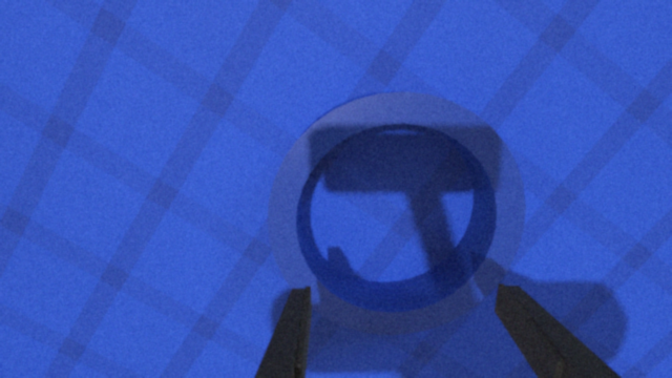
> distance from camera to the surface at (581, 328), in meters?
0.177m.
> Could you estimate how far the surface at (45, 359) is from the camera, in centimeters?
18.1cm.
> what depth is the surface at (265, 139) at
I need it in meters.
0.152m.
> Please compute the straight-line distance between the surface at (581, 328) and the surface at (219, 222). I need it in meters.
0.181m.
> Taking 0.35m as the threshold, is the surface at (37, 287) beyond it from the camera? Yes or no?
No.
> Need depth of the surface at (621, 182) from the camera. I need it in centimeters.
15.7cm.
